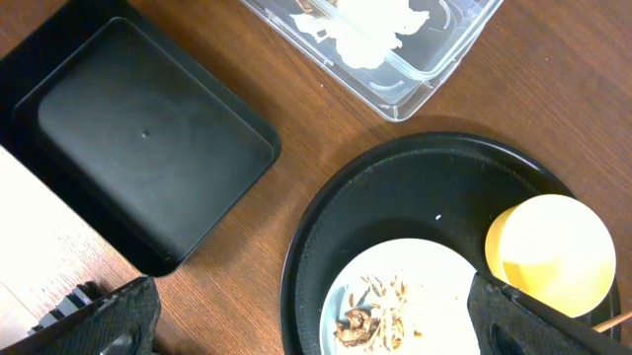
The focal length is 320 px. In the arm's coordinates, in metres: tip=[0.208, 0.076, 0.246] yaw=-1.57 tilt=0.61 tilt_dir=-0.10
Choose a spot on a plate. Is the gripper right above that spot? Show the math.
Plate: at (431, 266)
Going straight down, the gripper lands at: (298, 244)
Error right in the image ≈ 0.143 m
Error up in the image ≈ -0.023 m
Image right, in the arm's axes = (cos(yaw), sin(yaw)) = (cos(-1.57), sin(-1.57)) = (0.001, -1.000)
Image up, in the arm's axes = (-sin(yaw), cos(yaw)) = (1.000, 0.001)
Move = error right × image right + error up × image up = 0.143 × (0.001, -1.000) + (-0.023) × (1.000, 0.001) = (-0.023, -0.143) m
Goal = tip + move = (0.208, 0.076) + (-0.023, -0.143) = (0.185, -0.067) m
Length of the move = √((-0.023)² + (-0.143)²) = 0.145 m
Lined up (within 0.02 m)? 0.145 ≥ 0.02, so no
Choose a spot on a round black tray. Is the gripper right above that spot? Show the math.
Round black tray: at (429, 186)
Going straight down, the gripper lands at: (298, 244)
Error right in the image ≈ 0.147 m
Error up in the image ≈ 0.065 m
Image right, in the arm's axes = (cos(yaw), sin(yaw)) = (cos(-1.57), sin(-1.57)) = (0.001, -1.000)
Image up, in the arm's axes = (-sin(yaw), cos(yaw)) = (1.000, 0.001)
Move = error right × image right + error up × image up = 0.147 × (0.001, -1.000) + 0.065 × (1.000, 0.001) = (0.065, -0.147) m
Goal = tip + move = (0.208, 0.076) + (0.065, -0.147) = (0.273, -0.071) m
Length of the move = √(0.065² + (-0.147)²) = 0.161 m
Lined up (within 0.02 m)? 0.161 ≥ 0.02, so no
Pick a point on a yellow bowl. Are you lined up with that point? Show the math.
Yellow bowl: at (549, 248)
Going straight down, the gripper lands at: (298, 244)
Error right in the image ≈ 0.278 m
Error up in the image ≈ -0.003 m
Image right, in the arm's axes = (cos(yaw), sin(yaw)) = (cos(-1.57), sin(-1.57)) = (0.001, -1.000)
Image up, in the arm's axes = (-sin(yaw), cos(yaw)) = (1.000, 0.001)
Move = error right × image right + error up × image up = 0.278 × (0.001, -1.000) + (-0.003) × (1.000, 0.001) = (-0.003, -0.278) m
Goal = tip + move = (0.208, 0.076) + (-0.003, -0.278) = (0.205, -0.202) m
Length of the move = √((-0.003)² + (-0.278)²) = 0.278 m
Lined up (within 0.02 m)? 0.278 ≥ 0.02, so no
